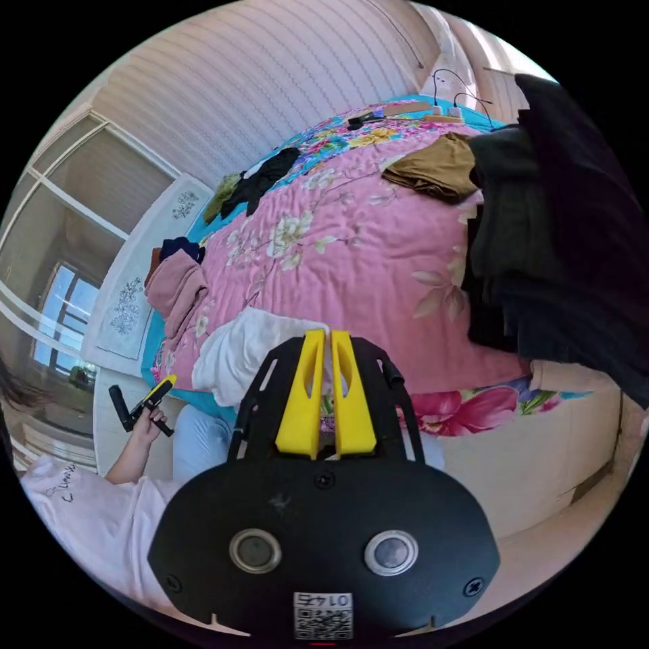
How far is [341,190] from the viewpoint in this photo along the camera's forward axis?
40.4 cm

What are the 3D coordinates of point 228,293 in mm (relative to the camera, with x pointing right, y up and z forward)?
(-286, 113, 504)

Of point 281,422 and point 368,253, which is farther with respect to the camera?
point 368,253

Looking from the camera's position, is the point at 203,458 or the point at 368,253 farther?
the point at 203,458

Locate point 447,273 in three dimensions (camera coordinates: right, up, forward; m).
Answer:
(0.172, 0.082, 0.229)

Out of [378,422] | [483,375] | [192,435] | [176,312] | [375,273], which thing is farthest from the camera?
[176,312]

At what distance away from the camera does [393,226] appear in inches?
11.58

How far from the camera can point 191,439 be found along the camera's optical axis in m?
0.400

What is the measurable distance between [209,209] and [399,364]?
145.3 cm

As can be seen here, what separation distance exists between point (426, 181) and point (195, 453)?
2.701 feet

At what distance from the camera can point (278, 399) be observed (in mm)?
74

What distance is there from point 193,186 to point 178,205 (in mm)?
294

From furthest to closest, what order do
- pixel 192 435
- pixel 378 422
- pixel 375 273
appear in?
pixel 192 435 > pixel 375 273 > pixel 378 422

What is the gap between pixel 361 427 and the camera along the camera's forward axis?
0.064 metres

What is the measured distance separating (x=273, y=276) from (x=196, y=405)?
468mm

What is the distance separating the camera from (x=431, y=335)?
0.220m

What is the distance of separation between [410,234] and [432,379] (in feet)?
0.757

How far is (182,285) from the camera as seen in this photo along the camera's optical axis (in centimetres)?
66.4

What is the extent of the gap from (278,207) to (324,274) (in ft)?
1.304

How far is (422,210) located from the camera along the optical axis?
0.279m

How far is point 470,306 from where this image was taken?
0.660 feet

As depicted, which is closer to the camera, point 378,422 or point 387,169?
point 378,422

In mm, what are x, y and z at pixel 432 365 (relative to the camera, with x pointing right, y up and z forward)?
(133, -42, 214)
